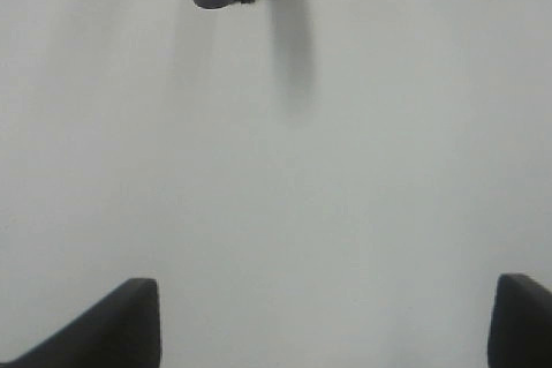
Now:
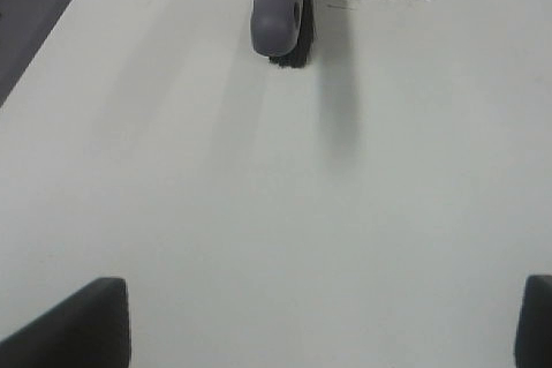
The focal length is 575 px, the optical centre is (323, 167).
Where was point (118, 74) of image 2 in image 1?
[60, 23]
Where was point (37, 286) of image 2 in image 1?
[8, 253]
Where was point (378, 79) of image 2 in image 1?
[331, 10]
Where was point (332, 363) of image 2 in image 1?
[302, 302]
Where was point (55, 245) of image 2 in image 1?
[21, 210]
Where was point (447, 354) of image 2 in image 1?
[408, 284]
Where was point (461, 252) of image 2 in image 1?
[419, 184]
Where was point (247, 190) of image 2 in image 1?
[206, 140]
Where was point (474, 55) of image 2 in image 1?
out of view
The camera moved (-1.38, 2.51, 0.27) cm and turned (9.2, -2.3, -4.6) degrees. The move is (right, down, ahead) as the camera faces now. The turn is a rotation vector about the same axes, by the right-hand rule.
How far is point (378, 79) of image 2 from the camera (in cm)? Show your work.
In image 1: (331, 10)
Lens distortion: small
With the camera's turn undone = (331, 10) rotated by (-9.2, 2.3, 4.6) degrees = (362, 108)
Shift in y = 108 - 79 = 29 px
Pixels from centre = 108 - 167 = -59 px
Depth = (focal length * move down - pixels from centre * move ahead) / shift = (575 * 2.51 - (-59) * 0.27) / 29 = (1443.25 - (-15.93)) / 29 = 1459.18 / 29 = 50.3 cm
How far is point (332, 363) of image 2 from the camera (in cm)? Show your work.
In image 1: (302, 302)
Lens distortion: small
With the camera's turn undone = (302, 302) rotated by (-9.2, 2.3, 4.6) degrees = (309, 403)
Shift in y = 403 - 363 = 40 px
Pixels from centre = 403 - 167 = 236 px
Depth = (focal length * move down - pixels from centre * move ahead) / shift = (575 * 2.51 - 236 * 0.27) / 40 = (1443.25 - 63.72) / 40 = 1379.53 / 40 = 34.5 cm
